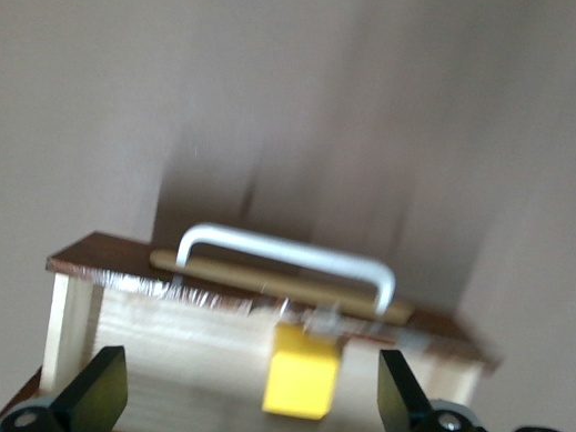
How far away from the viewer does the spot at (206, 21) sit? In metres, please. About 0.42 m from the camera.
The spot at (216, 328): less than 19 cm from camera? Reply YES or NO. NO.
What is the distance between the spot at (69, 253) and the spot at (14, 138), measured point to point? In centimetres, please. Just about 23 cm.
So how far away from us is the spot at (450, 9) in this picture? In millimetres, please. 418 mm, roughly.
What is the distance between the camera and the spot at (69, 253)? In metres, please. 0.31 m or so.
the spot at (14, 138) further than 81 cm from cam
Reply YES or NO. NO.
